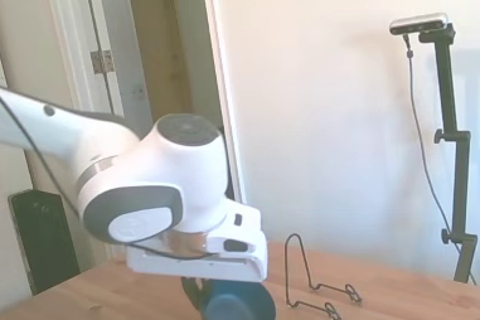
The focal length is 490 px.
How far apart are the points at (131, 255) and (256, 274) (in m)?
0.175
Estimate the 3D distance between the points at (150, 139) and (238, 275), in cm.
25.3
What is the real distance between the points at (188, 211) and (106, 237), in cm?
9.7
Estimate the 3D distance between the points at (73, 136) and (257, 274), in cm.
30.4
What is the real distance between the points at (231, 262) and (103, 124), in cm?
25.0
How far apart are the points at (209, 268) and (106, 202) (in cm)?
21.9
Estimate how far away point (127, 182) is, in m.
0.531
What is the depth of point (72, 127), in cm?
58.6
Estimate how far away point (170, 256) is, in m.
0.681
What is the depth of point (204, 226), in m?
0.606
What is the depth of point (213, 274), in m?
0.697
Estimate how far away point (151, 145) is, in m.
0.542
